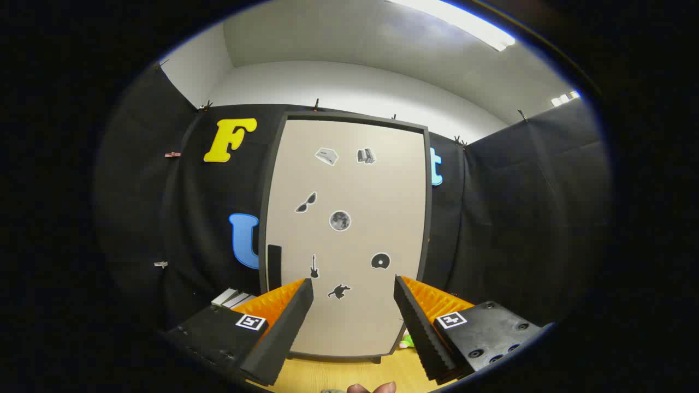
Of the pair the surface at 332,118 and the surface at 217,267, the one farther out is the surface at 217,267.
The distance from the camera to the surface at 495,228 is eighty-two centimetres.
Straight-line distance, the surface at 257,107 to the surface at 256,216: seventy-six centimetres.
Of the surface at 342,148 and the surface at 385,105, the more remote from the camera is the surface at 385,105.
The Euclidean distance from the surface at 217,267 to the surface at 385,105 measures one hundred fifty-eight centimetres.
The range from the camera to the surface at 256,216 is seventy-seven centimetres.
